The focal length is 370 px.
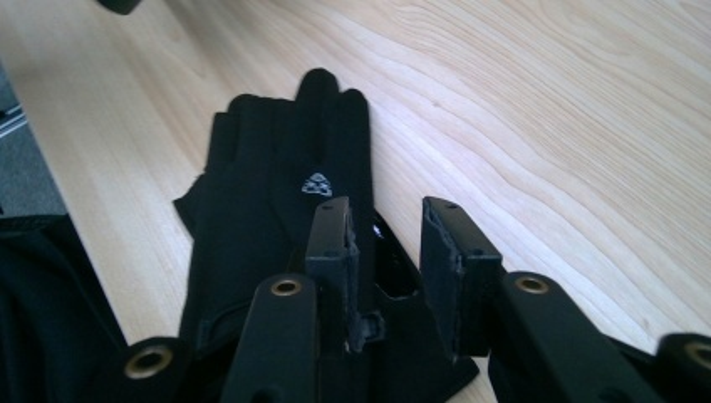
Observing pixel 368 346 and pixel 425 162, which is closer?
pixel 368 346

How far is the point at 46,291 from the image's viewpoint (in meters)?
0.241

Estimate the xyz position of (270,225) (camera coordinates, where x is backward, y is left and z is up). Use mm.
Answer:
(-205, 47, -14)

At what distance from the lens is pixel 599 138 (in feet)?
0.724

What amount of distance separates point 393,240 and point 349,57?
144 millimetres

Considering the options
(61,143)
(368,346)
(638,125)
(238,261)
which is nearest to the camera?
(368,346)

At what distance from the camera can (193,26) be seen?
29.4 centimetres

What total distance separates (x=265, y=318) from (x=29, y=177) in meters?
1.311

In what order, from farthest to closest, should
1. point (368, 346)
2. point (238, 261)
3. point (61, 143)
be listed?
point (61, 143) → point (238, 261) → point (368, 346)

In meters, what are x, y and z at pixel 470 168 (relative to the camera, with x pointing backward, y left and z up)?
(-0.221, -0.070, 0.020)

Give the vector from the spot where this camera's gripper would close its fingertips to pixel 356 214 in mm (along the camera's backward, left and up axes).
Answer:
(-90, 8, -1)

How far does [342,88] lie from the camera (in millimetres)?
254

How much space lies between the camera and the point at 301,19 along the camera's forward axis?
28.4cm

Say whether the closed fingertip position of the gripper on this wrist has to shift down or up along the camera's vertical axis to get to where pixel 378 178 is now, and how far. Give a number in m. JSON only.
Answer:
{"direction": "up", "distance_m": 0.020}

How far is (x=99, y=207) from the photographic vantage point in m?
0.237

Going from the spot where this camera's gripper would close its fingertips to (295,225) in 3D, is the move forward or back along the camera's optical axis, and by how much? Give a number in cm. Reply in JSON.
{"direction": "forward", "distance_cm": 9.1}

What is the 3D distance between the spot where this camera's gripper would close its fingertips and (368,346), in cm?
8.9

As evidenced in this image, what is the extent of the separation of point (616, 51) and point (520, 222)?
14.5 cm

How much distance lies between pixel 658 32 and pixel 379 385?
289 millimetres

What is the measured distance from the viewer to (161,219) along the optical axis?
0.229 meters

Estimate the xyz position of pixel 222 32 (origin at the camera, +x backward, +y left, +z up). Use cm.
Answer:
(-28.7, 10.5, 13.3)

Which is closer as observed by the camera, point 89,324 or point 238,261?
point 238,261

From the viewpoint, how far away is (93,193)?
241 mm

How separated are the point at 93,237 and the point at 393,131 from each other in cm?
20.2

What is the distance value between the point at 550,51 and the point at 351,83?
0.139 m

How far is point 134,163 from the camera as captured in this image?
24.7cm

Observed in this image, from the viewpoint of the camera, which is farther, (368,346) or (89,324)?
(89,324)
